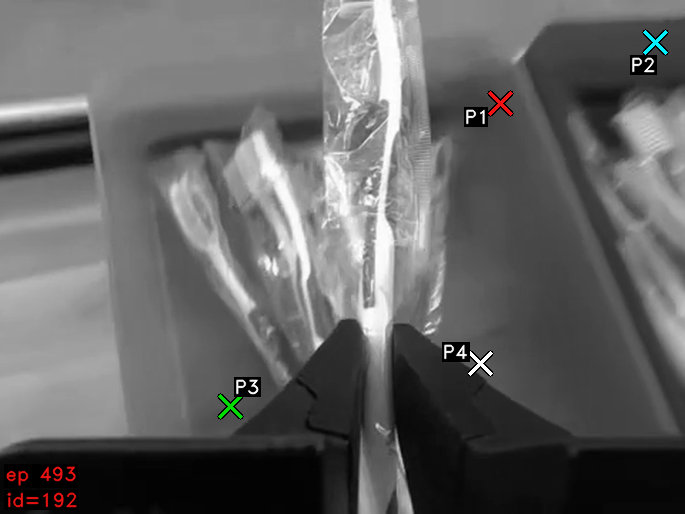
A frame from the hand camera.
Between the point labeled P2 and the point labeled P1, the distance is 10.6 cm.
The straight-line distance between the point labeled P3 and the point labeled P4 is 12.3 cm.
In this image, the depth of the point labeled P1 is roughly 22.3 cm.
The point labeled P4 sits 23.2 cm from the camera.
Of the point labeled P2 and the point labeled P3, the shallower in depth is the point labeled P3.
